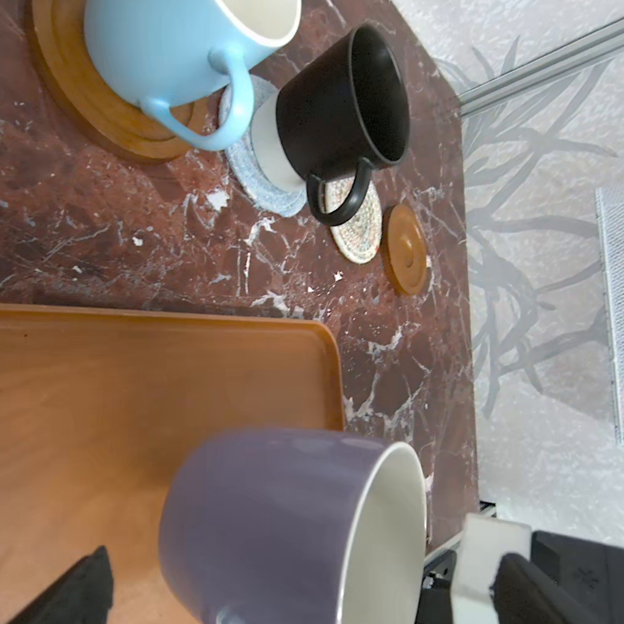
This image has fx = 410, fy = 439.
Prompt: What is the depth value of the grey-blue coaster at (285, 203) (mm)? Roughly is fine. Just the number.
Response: 363

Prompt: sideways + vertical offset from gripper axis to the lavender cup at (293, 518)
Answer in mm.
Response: left 1, down 23

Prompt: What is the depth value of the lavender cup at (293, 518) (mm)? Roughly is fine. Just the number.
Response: 137

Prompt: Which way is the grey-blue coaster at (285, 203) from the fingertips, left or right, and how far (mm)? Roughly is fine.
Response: left 9

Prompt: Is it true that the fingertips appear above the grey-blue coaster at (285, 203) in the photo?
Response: no

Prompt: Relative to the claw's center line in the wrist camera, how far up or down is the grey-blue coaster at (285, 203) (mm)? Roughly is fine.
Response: up 28

